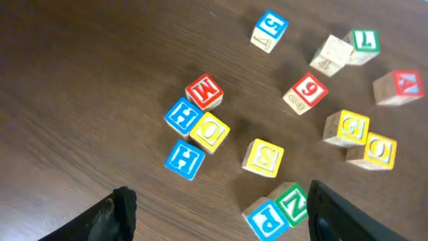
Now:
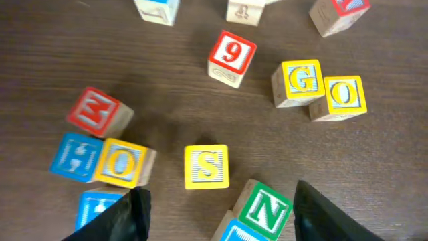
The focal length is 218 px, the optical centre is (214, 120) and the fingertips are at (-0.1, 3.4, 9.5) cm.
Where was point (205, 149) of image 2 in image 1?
[268, 146]
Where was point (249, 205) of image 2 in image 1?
[284, 196]
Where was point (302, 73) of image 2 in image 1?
[354, 123]
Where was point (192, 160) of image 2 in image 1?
[257, 149]
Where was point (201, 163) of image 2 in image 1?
[262, 153]
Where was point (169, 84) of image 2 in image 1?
[252, 92]
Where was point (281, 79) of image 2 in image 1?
[336, 121]
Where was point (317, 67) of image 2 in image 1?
[366, 123]
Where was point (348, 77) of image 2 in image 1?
[387, 139]
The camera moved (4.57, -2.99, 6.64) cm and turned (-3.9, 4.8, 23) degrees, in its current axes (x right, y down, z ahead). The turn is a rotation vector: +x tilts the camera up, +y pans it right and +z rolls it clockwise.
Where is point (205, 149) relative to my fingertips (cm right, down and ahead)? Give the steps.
In image 1: (268, 146)
Lens distortion: small
Without the rotation = (268, 146) rotated by (3.9, -4.8, -23) degrees = (252, 112)
Parallax in x = 252 - 205 = 47 px
Pixels from centre = 252 - 214 = 38 px
Depth = (focal length * move right - pixels from centre * move ahead) / parallax = (218 * 4.57 - 38 * 6.64) / 47 = (996.26 - 252.32) / 47 = 743.94 / 47 = 15.8 cm
Right of the camera = (x - centre x) * depth / focal length = (205 - 214) * 15.8 / 218 = -0.7 cm
Down from the camera = (y - centre y) * depth / focal length = (149 - 120) * 15.8 / 218 = 2.1 cm
Offset = (right, down, depth) - fingertips = (-0.7, 2.1, 15.8) - (-0.1, 3.4, 9.5) = (-0.6, -1.3, 6.3) cm
If I closed now, would that point be between the fingertips? no
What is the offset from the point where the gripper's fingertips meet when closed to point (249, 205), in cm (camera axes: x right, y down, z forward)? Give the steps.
In image 1: (284, 196)
Lens distortion: small
Without the rotation = (284, 196) rotated by (3.9, -4.8, -23) degrees = (284, 150)
Parallax in y = 150 - 205 = -55 px
Pixels from centre = 150 - 120 = 30 px
Depth = (focal length * move down - pixels from centre * move ahead) / parallax = (218 * (-2.99) - 30 * 6.64) / (-55) = (-651.82 - 199.2) / (-55) = -851.02 / (-55) = 15.5 cm
Right of the camera = (x - centre x) * depth / focal length = (249 - 214) * 15.5 / 218 = 2.5 cm
Down from the camera = (y - centre y) * depth / focal length = (205 - 120) * 15.5 / 218 = 6.0 cm
Offset = (right, down, depth) - fingertips = (2.5, 6.0, 15.5) - (-0.1, 3.4, 9.5) = (2.6, 2.6, 6.0) cm
If I closed now, would that point be between the fingertips? no
